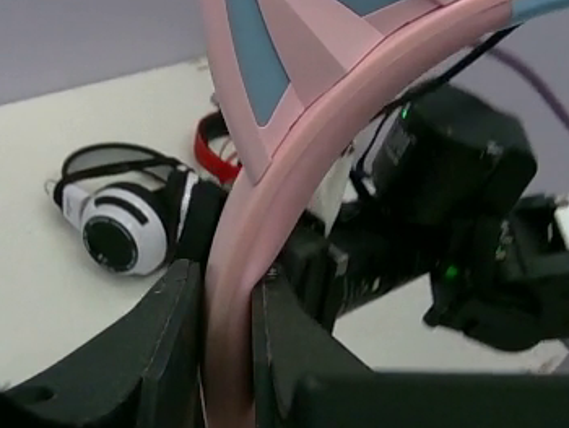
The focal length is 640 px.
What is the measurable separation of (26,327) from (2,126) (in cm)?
31.0

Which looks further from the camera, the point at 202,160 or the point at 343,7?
the point at 202,160

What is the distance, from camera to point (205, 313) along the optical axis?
125 millimetres

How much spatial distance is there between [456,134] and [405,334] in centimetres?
48.3

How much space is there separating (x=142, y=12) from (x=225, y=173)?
282 millimetres

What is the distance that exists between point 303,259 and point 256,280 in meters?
0.137

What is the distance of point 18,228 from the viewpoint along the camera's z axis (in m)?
0.673

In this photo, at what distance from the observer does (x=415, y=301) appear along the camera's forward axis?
791mm

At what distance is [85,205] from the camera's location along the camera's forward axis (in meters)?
0.645

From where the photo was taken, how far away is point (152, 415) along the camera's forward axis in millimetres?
76

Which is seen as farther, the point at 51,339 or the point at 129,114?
the point at 129,114

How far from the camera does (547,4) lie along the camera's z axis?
0.112 metres

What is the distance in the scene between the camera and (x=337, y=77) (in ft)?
0.369

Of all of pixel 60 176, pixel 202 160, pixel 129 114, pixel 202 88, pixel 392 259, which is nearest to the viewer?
pixel 392 259

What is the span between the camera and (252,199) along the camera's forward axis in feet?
0.386

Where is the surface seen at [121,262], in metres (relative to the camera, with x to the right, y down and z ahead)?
(-0.166, 0.049, 0.638)

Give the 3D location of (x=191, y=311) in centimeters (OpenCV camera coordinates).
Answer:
(-1.8, 1.8, 11.8)

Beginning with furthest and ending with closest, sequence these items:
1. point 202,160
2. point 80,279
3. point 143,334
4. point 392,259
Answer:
point 202,160
point 80,279
point 392,259
point 143,334

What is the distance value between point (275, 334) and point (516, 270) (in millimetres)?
279

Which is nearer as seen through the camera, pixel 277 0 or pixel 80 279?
pixel 277 0

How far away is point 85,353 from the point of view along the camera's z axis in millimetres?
90

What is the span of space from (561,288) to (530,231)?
0.038 metres

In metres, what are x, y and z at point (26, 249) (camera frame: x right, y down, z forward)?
(-0.273, 0.038, 0.657)
